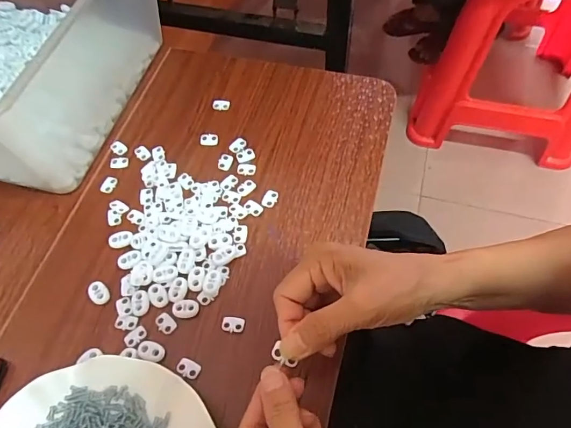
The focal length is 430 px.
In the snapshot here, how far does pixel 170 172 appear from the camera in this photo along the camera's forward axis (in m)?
0.447

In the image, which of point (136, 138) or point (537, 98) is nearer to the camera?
point (136, 138)

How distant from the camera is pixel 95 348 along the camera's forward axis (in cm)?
36.0

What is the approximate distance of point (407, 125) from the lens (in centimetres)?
110.0

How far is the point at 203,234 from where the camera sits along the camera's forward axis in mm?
403

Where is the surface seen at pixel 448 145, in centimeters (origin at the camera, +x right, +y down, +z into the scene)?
(40.7, -17.1, 107.7)

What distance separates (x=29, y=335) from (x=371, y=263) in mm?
308

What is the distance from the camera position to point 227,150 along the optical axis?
0.458 m

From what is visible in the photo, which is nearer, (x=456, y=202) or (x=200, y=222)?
(x=200, y=222)

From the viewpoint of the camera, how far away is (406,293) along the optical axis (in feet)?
0.924

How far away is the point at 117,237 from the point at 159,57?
0.835 feet

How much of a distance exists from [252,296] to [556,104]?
1.195m

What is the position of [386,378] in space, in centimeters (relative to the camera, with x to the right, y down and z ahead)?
(9.3, 15.2, 39.9)

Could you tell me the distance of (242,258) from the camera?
397 millimetres

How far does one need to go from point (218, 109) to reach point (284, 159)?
104mm

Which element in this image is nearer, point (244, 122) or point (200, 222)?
point (200, 222)

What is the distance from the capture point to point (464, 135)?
1137mm

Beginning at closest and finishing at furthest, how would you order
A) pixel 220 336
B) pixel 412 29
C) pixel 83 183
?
pixel 220 336
pixel 83 183
pixel 412 29

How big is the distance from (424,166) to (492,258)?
0.772m

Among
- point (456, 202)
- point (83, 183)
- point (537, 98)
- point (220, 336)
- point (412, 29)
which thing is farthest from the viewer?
point (537, 98)

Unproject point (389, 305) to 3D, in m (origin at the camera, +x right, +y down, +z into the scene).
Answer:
(0.066, 0.058, 0.275)

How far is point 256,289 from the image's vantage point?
382mm

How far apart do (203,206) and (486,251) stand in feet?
0.834
